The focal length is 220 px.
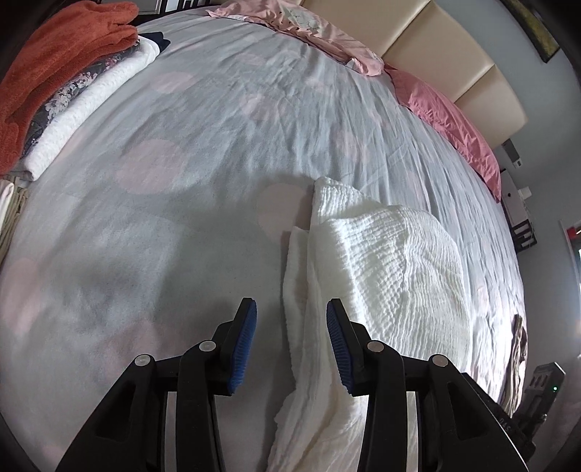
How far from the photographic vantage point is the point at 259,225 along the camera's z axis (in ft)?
0.635

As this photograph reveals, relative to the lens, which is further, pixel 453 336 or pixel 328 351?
pixel 453 336

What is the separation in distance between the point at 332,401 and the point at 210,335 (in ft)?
0.310

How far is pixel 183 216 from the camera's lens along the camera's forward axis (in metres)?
0.169

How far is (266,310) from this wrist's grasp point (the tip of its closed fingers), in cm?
4.4

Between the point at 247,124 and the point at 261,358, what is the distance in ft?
0.822

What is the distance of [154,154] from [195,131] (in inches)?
2.14

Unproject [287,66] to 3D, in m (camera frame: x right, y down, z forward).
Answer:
(-0.006, -0.378, 0.357)

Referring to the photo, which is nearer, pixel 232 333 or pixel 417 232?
pixel 232 333

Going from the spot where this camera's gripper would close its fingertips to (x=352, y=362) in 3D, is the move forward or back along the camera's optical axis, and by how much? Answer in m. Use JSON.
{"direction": "back", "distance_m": 0.060}

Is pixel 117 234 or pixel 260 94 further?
pixel 260 94

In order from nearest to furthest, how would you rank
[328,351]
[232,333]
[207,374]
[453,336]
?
[207,374] < [232,333] < [328,351] < [453,336]

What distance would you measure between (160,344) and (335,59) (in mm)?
804

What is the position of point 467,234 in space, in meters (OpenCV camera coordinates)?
(0.395, -0.026, 0.382)

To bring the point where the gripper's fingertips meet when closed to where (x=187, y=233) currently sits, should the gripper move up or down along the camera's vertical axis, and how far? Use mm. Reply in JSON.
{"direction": "up", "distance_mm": 45}

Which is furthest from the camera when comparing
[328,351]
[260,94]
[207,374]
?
[260,94]

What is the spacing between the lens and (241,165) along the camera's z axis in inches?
8.32

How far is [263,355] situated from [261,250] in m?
0.085

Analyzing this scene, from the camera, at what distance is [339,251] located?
0.172m

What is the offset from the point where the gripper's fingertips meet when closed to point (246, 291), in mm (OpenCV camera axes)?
(-34, 0, 36)

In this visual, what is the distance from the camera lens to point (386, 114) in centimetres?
43.9

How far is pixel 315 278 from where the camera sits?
17.1cm

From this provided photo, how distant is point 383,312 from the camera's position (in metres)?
0.167

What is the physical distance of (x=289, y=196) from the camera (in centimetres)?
21.9

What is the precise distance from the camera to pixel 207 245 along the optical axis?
16.9 centimetres

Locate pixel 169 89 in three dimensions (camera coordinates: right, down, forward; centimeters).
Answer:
(-16.7, -21.6, 21.8)

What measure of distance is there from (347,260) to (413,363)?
0.109 metres
